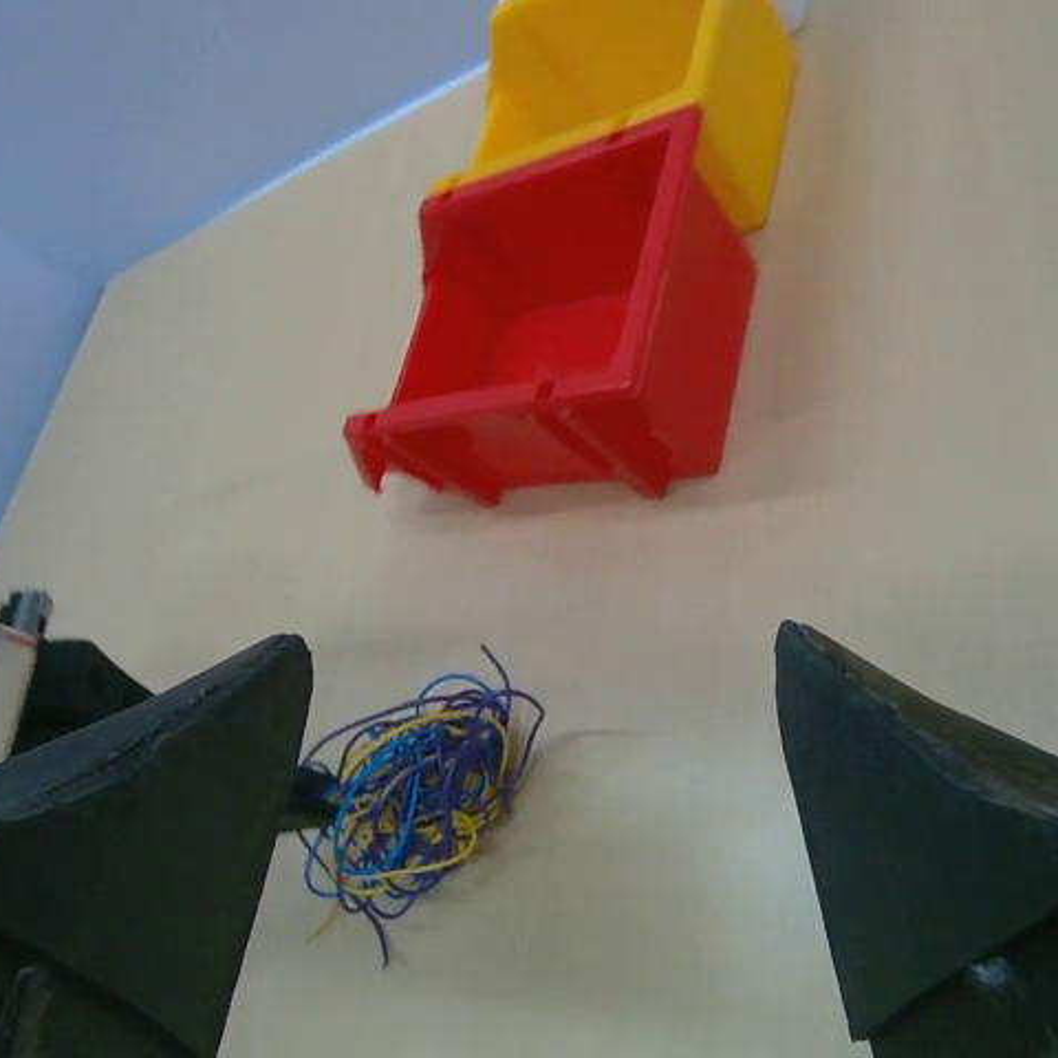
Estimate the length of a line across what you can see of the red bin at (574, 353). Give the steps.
Real size ≈ 17.0 cm
Edge pixels: (390, 399), (755, 273)
Apparent size = √((755 − 390)² + (399 − 273)²) = 386 px
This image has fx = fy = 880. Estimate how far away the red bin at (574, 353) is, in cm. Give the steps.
Distance = focal length × real size / apparent size = 880 × 17.0 / 386 = 38.8 cm
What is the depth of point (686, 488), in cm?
34.3
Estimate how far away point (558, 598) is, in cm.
35.7
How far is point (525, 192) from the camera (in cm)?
36.1
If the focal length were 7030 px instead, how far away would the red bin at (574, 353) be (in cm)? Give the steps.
Distance = focal length × real size / apparent size = 7030 × 17.0 / 386 = 309.6 cm
